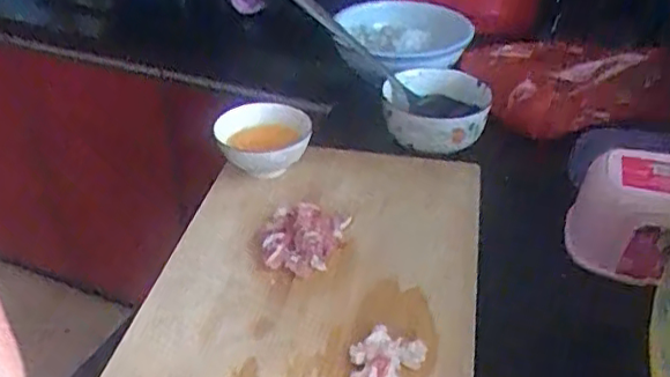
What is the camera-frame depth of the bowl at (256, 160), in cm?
86.6
